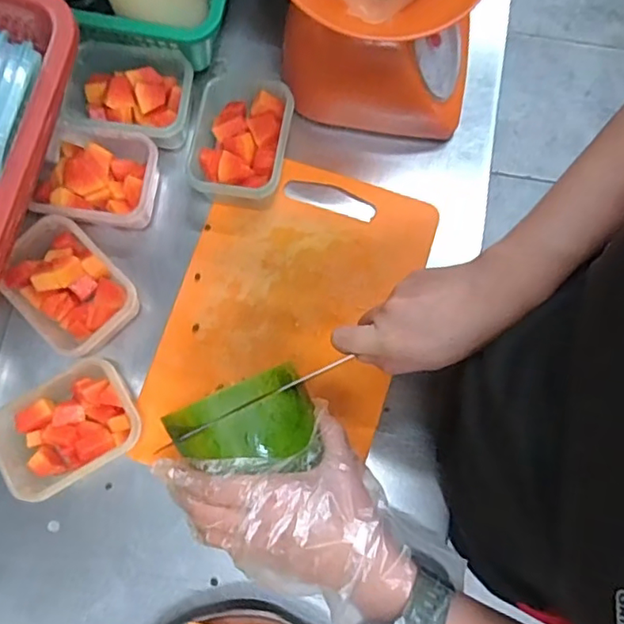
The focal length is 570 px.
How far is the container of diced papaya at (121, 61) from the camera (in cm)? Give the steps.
Edges: (72, 71), (190, 105)
Physical size ≈ 11.1 cm
Size in pixels = √((190 - 72)² + (105 - 71)²) = 123 px
Depth = focal length · physical size / size in pixels = 570 · 11.1 / 123 = 51.4 cm
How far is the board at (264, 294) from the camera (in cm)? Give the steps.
Edges: (130, 455), (434, 208)
Physical size ≈ 34.6 cm
Size in pixels = √((434 - 130)² + (455 - 208)²) = 392 px
Depth = focal length · physical size / size in pixels = 570 · 34.6 / 392 = 50.3 cm
